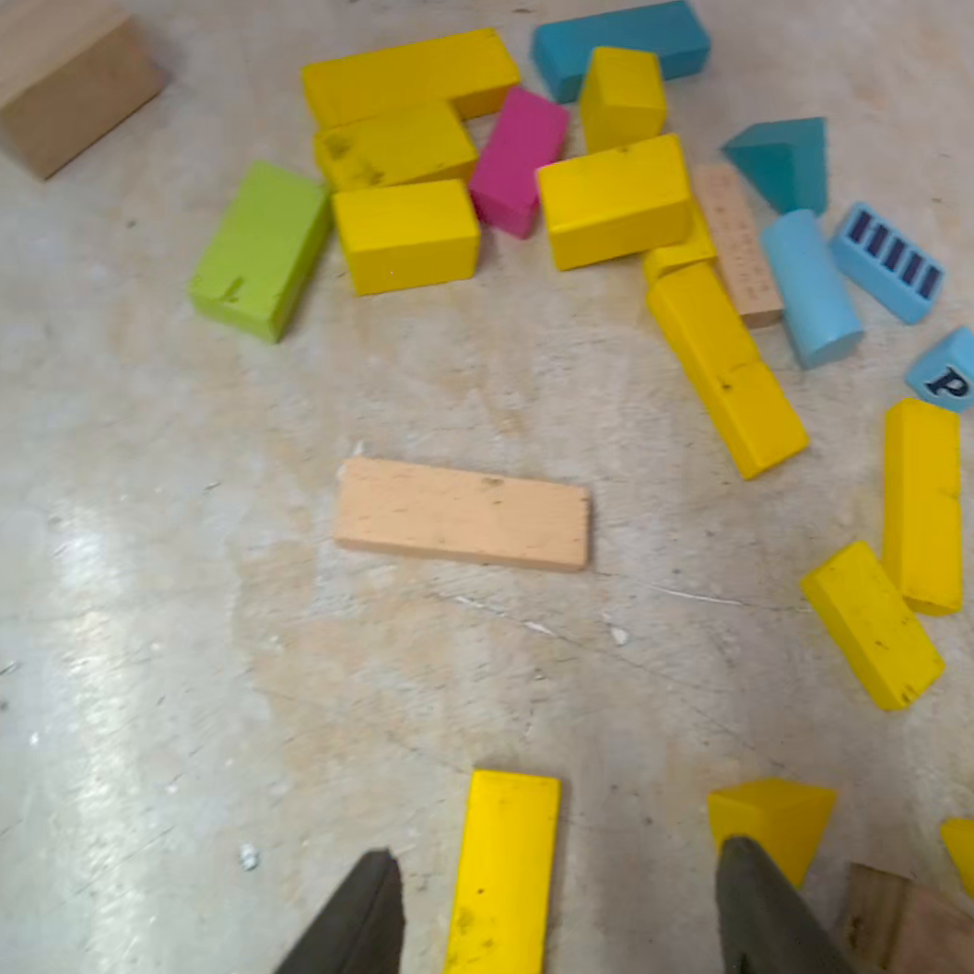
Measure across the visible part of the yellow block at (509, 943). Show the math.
Physical size: about 3.0 cm
Edge pixels: (448, 937), (544, 947)
Size in the image = sqrt((544 - 448)^2 + (947 - 937)^2) = 97 px
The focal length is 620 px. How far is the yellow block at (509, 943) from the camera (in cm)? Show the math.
Distance from the camera = focal length * physical size / size in the image = 620 * 3.0 / 97 = 19.2 cm
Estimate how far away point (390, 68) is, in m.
0.27
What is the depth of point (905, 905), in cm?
21.3
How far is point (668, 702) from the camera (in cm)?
24.1
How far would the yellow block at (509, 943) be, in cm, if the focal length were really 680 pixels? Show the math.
Distance from the camera = focal length * physical size / size in the image = 680 * 3.0 / 97 = 21.0 cm
